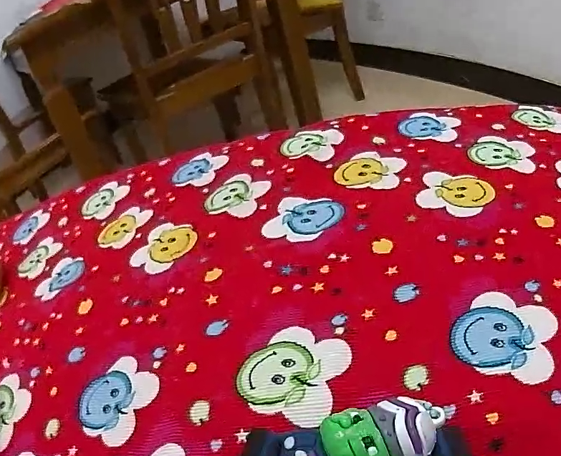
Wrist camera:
Depth-wise, of pixel (200, 185) and pixel (79, 317), the nearer is pixel (79, 317).
Depth-wise, of pixel (276, 11) and pixel (446, 182), the nearer is pixel (446, 182).
Depth-wise, of pixel (476, 8) and pixel (385, 417), the nearer is pixel (385, 417).
Seen from the camera, pixel (141, 410) lies at a depth of 15 cm.
